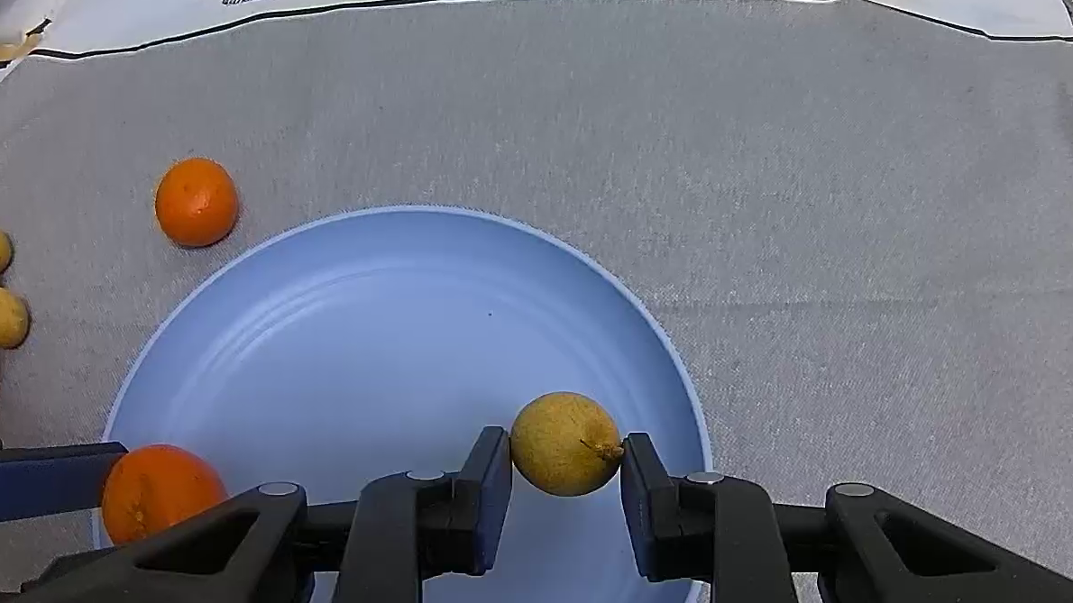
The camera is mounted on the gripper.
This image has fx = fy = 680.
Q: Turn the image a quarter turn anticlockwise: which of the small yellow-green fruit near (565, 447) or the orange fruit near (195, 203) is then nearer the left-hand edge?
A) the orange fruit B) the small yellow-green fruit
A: A
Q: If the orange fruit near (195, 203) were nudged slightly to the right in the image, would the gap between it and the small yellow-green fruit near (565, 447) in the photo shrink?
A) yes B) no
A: A
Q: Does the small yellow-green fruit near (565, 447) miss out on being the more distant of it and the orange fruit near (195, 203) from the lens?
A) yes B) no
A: A
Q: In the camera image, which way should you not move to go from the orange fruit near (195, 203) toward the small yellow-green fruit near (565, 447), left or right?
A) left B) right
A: A
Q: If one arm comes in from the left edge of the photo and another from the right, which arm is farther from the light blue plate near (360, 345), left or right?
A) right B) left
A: A
